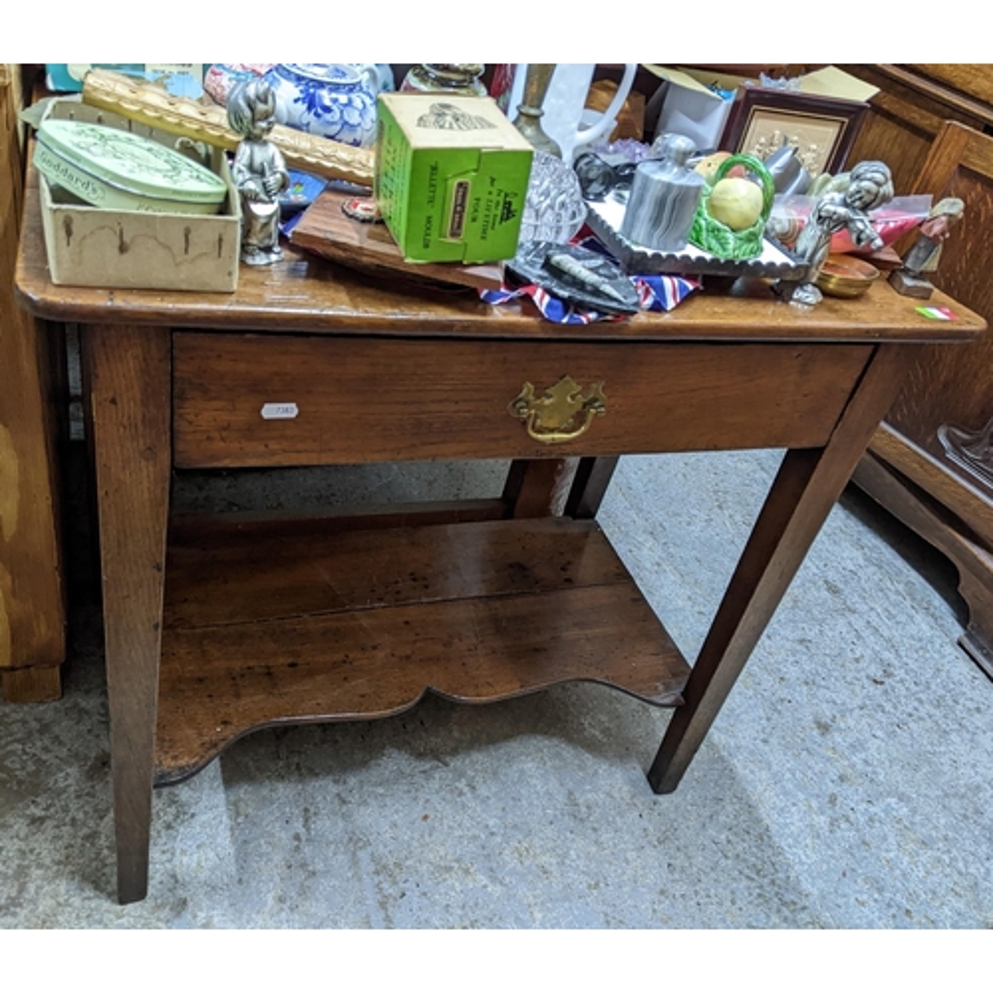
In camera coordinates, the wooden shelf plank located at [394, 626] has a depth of 2.04 m.
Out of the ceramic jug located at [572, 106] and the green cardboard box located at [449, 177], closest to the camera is the green cardboard box.
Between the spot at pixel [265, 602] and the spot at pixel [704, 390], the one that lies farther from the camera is the spot at pixel [265, 602].
